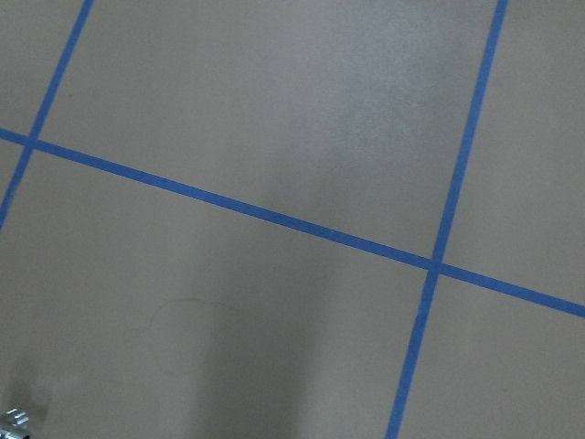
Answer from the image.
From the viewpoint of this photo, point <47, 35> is 0.43 meters away.
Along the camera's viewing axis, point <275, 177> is 0.39 meters out.
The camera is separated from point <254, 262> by 0.38 meters.
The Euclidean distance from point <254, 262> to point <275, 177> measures 0.08 meters.
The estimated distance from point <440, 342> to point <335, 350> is 0.09 meters.
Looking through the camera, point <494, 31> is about 0.40 meters away.
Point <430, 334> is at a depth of 0.37 meters.
